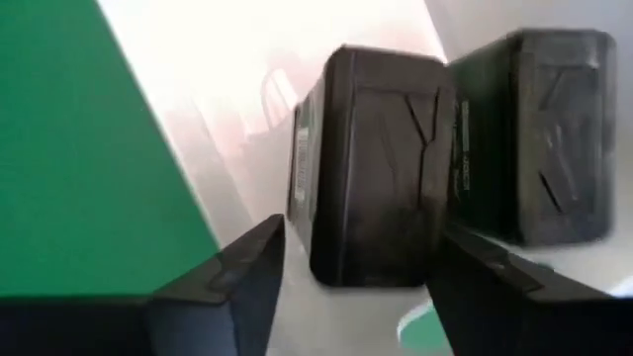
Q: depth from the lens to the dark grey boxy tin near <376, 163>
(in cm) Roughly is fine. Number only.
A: 7
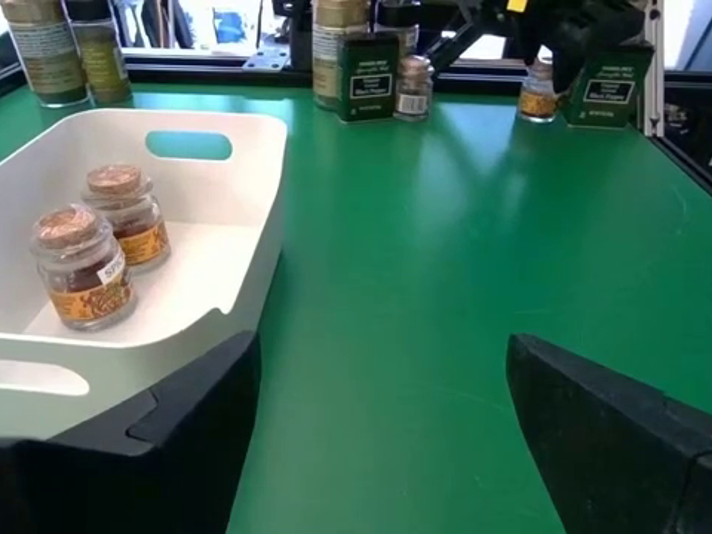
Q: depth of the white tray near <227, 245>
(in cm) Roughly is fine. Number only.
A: 32
